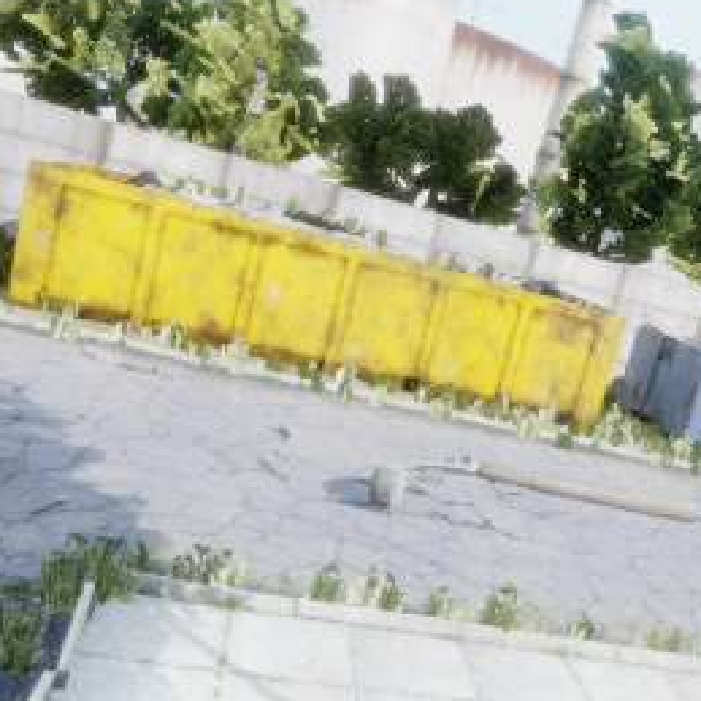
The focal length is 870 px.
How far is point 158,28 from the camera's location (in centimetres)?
2788

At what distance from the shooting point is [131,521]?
8790 millimetres

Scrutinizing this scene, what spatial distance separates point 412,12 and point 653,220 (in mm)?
31082

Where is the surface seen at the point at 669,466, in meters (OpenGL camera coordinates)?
(6.57, -2.39, -16.75)

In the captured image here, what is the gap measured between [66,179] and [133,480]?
28.9 feet

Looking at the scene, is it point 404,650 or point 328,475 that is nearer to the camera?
point 404,650

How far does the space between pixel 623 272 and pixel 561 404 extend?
8.56 meters

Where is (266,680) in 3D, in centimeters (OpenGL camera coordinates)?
(-57, -242, -641)

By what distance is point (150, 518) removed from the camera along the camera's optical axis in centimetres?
895

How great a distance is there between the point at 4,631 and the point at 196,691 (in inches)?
51.9

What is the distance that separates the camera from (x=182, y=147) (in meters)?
24.1

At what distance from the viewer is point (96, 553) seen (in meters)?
7.11

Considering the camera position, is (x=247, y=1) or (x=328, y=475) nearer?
(x=328, y=475)

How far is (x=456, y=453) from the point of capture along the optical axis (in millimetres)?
13852

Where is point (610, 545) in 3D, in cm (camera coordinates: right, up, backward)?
(350, -262, -1104)

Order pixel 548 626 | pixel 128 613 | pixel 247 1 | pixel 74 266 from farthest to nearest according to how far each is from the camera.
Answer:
pixel 247 1
pixel 74 266
pixel 548 626
pixel 128 613

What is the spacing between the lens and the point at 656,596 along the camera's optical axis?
9538mm

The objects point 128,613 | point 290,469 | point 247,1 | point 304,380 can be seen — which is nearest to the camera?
point 128,613

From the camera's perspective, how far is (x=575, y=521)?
1177 centimetres

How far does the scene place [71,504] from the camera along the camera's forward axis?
8904 mm

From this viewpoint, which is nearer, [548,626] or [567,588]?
[548,626]

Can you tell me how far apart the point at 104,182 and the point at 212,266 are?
2.32m

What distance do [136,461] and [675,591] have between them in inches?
257
